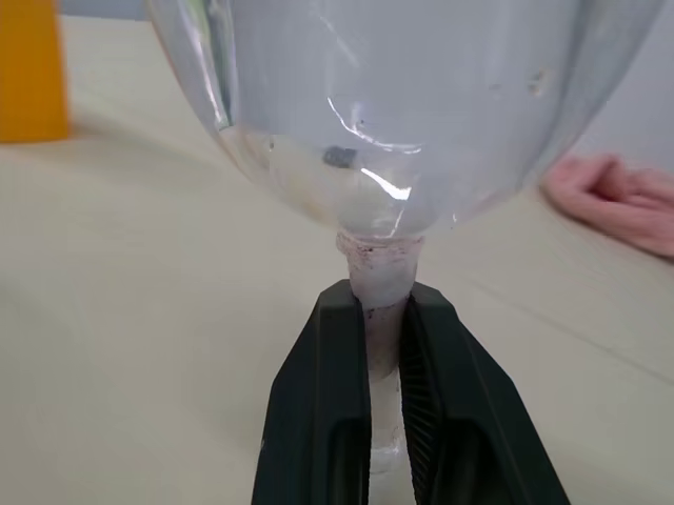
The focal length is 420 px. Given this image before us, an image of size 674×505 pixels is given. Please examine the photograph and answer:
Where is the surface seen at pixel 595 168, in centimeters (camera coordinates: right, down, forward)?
(23.2, -7.3, 36.0)

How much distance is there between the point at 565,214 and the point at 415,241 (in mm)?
362

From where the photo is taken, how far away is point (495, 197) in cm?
8.3

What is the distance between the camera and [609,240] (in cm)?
35.3

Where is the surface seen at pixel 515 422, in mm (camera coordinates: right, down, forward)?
(27, 25, 61)

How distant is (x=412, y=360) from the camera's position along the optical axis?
0.246 ft

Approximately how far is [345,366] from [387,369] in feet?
0.084

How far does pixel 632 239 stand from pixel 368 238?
0.349 m

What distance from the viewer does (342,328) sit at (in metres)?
0.070

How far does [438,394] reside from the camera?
62mm

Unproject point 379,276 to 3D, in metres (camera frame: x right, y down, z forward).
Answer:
(0.009, 0.005, 0.077)

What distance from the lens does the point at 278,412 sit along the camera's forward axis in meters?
0.061

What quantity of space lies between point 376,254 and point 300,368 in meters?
0.024

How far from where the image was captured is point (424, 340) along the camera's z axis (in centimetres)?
7.1

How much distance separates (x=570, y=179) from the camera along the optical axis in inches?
14.18

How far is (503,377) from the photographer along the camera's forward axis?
0.067m
